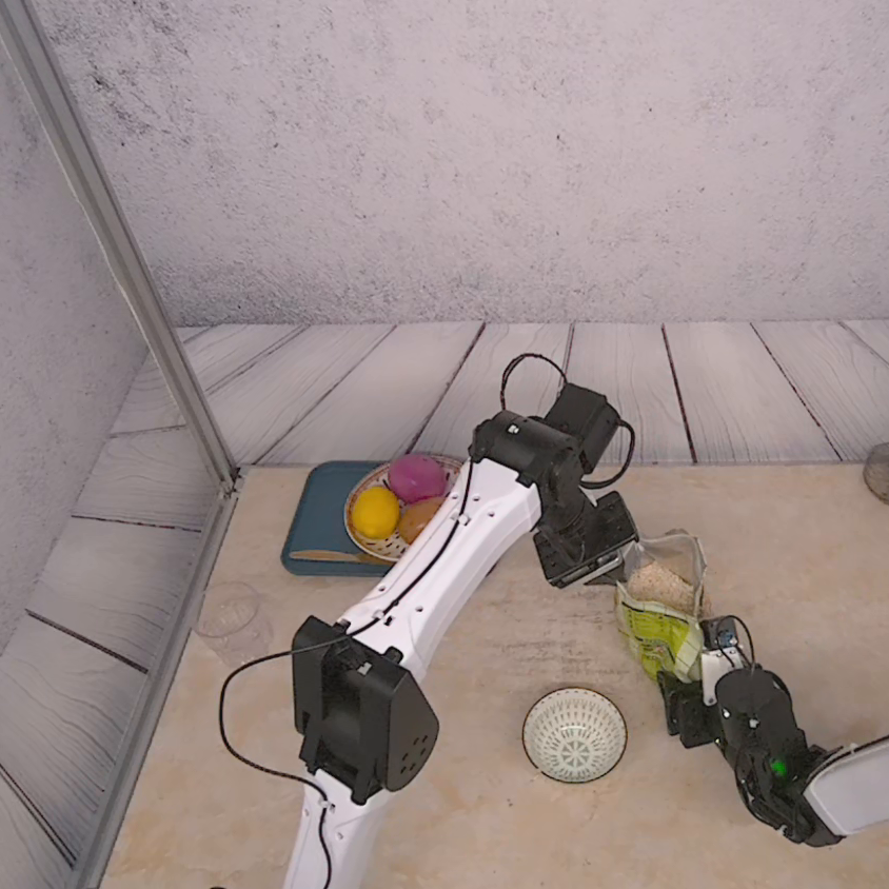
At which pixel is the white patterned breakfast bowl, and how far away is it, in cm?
(572, 734), 94.0 cm
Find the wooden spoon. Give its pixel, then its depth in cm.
(301, 553), 112.9 cm
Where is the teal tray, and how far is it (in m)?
(317, 521), 1.160 m
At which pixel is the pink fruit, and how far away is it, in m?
(415, 477), 1.131 m
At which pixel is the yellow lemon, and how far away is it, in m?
(375, 511), 1.112 m
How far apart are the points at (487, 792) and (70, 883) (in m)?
0.473
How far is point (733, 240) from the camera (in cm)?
99.0
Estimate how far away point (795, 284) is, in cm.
103.6
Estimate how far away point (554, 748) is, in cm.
92.5
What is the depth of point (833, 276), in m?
1.025
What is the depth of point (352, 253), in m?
1.005
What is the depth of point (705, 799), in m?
0.901
